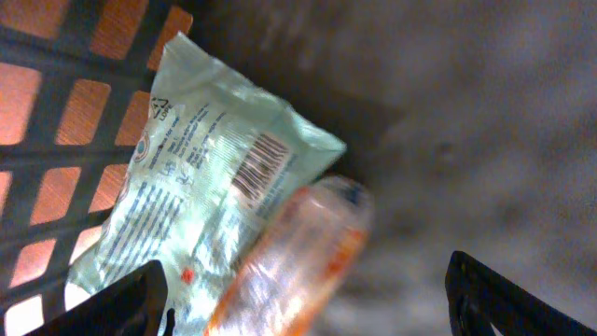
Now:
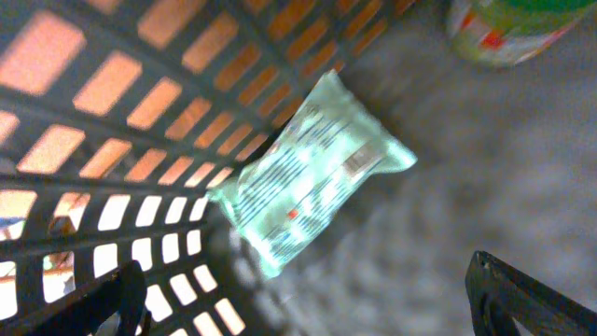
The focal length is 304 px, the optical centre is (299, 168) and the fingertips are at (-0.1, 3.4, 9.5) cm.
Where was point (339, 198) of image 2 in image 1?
[245, 236]
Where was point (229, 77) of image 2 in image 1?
out of view
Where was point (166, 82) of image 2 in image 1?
out of view
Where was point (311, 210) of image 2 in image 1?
[211, 263]
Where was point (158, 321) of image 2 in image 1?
out of view
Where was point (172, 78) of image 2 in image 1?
out of view
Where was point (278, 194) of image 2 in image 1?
[157, 252]
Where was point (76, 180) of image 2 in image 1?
out of view
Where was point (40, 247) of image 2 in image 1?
out of view
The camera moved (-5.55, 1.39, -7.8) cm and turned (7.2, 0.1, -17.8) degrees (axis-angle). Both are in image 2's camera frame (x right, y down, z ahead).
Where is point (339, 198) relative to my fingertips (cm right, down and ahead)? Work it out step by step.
Match in image 1: (245, 236)
Lens distortion: small
Corrected for the turn = (245, 236) rotated by (-7.2, -0.1, 17.8) degrees = (218, 256)
Disparity in x = 218 - 339 = -121 px
Pixels from centre = 218 - 299 = -81 px
Depth = (focal length * move right - pixels from centre * move ahead) / disparity = (304 * (-5.55) - (-81) * (-7.8)) / (-121) = (-1687.2 - 631.8) / (-121) = -2319 / (-121) = 19.2 cm
Right of the camera = (x - centre x) * depth / focal length = (339 - 299) * 19.2 / 304 = 2.5 cm
Down from the camera = (y - centre y) * depth / focal length = (198 - 168) * 19.2 / 304 = 1.9 cm
Offset = (right, down, depth) - fingertips = (2.5, 1.9, 19.2) - (-0.1, 3.4, 9.5) = (2.6, -1.5, 9.7) cm
Would closing now pinch that exact spot? no
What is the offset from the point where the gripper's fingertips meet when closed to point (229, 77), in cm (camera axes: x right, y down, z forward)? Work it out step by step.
Match in image 1: out of view, so can't triangulate
Depth ≈ 15.0 cm
Right of the camera = (x - centre x) * depth / focal length = (229 - 299) * 15.0 / 304 = -3.5 cm
Down from the camera = (y - centre y) * depth / focal length = (77 - 168) * 15.0 / 304 = -4.5 cm
Offset = (right, down, depth) - fingertips = (-3.5, -4.5, 15.0) - (-0.1, 3.4, 9.5) = (-3.4, -7.9, 5.5) cm
Would closing now pinch that exact spot? no
